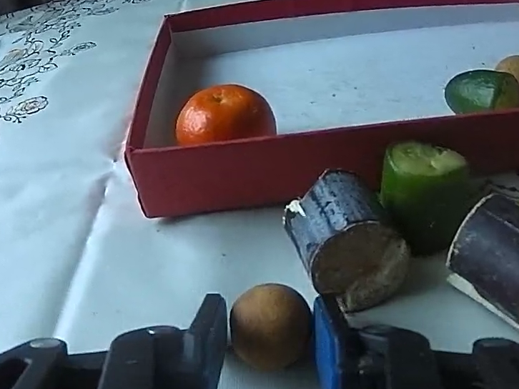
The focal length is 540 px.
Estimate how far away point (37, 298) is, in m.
0.19
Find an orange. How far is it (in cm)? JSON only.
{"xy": [221, 111], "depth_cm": 22.5}
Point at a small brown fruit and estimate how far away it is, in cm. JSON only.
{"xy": [269, 315], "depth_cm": 15.0}
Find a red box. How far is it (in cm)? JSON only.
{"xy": [352, 70], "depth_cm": 32.1}
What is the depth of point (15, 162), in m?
0.28
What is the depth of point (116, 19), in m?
0.48
